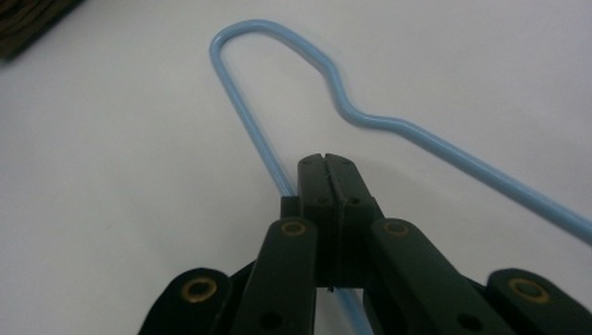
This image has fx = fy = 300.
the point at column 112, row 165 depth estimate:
133 mm
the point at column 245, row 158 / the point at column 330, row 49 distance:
57 mm
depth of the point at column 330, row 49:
125 mm
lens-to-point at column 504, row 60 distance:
111 mm
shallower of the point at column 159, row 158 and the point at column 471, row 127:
the point at column 471, row 127
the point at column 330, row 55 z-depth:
125 mm
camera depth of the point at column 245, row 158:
122 mm
